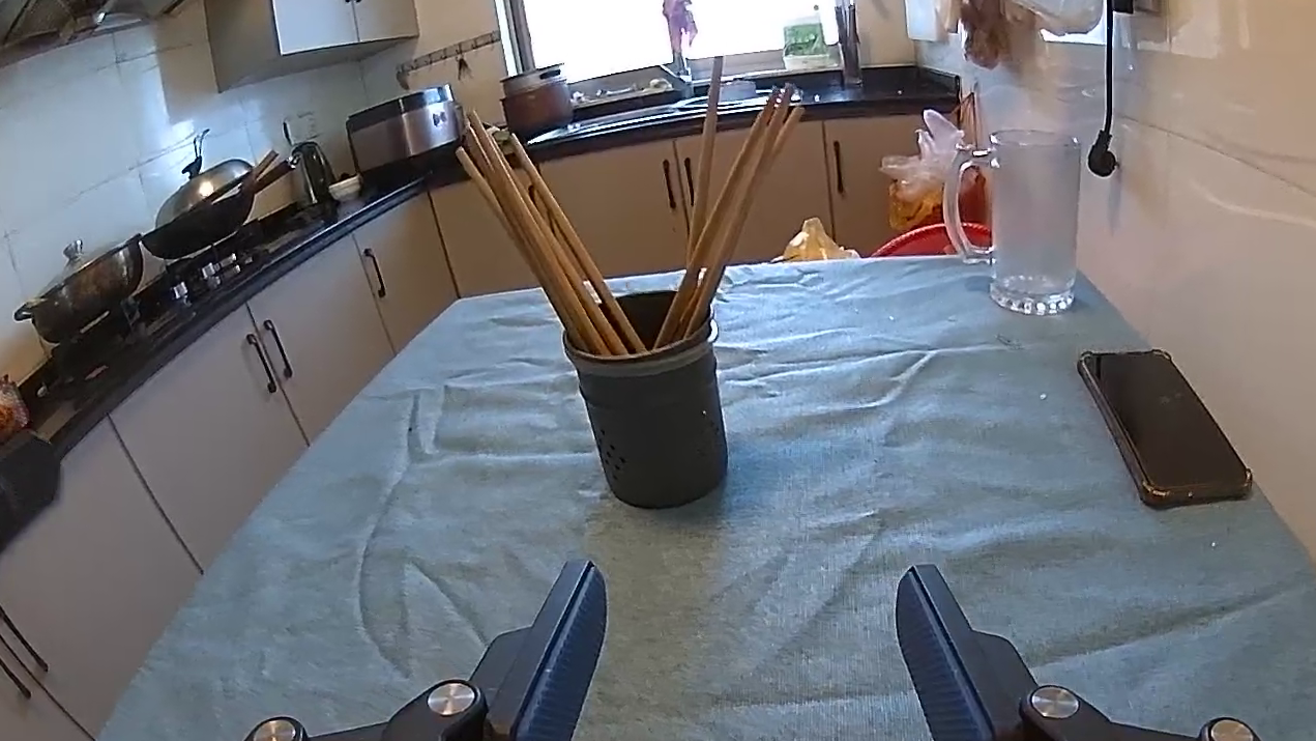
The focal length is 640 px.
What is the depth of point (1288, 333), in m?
0.373
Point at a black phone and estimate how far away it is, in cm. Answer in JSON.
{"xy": [1176, 453], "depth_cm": 32.1}
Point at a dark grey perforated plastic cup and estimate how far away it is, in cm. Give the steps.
Position in the image: (653, 406)
Edge pixels: (591, 424), (720, 410)
Apparent size = sqrt((720 - 591)**2 + (424 - 410)**2) = 130 px
True size ~ 7.1 cm
Depth = focal length * true size / apparent size = 640 * 7.1 / 130 = 35.0 cm
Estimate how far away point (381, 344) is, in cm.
136.0
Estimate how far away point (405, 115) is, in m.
1.417
